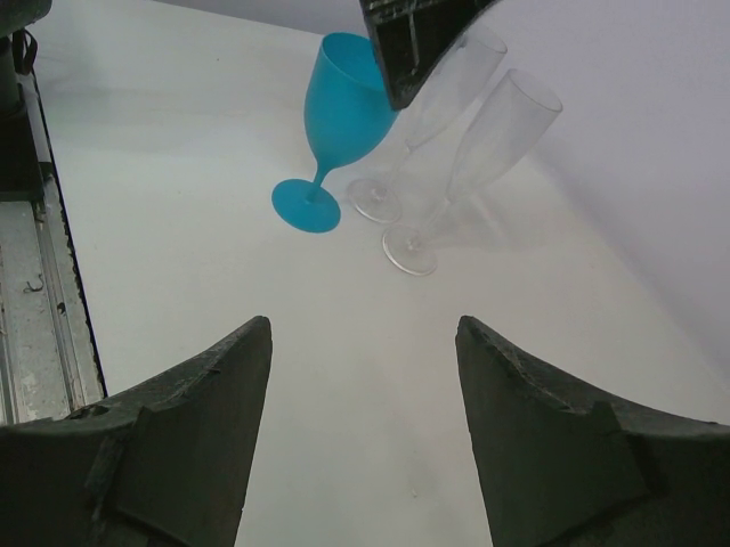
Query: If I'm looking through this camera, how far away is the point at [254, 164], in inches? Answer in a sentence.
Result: The point at [254, 164] sits about 18.6 inches away.
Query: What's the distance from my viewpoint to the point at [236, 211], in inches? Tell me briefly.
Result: 16.7 inches from the camera.
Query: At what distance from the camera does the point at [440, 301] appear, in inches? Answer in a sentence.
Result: That's 18.6 inches.
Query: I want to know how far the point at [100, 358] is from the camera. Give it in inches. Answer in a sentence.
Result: The point at [100, 358] sits about 11.6 inches away.
